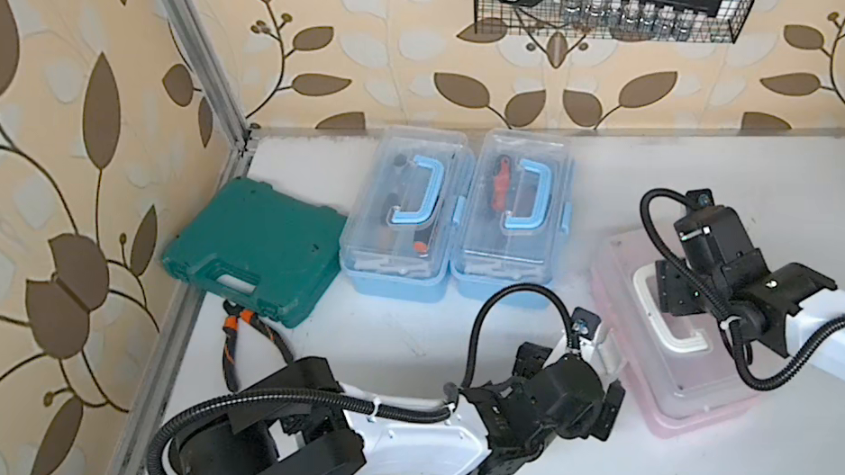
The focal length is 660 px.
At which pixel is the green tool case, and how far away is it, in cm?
(283, 249), 100.3 cm
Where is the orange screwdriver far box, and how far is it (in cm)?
(500, 184), 105.0 cm
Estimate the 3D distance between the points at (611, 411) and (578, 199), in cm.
45.3
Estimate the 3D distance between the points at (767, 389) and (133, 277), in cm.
85.8
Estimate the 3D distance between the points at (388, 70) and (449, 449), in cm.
74.7
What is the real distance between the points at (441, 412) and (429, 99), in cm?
73.6
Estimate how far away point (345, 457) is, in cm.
45.5
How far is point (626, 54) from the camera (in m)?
1.133
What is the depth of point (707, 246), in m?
0.677
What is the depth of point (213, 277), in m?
1.006
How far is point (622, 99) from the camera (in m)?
1.209
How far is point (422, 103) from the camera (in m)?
1.216
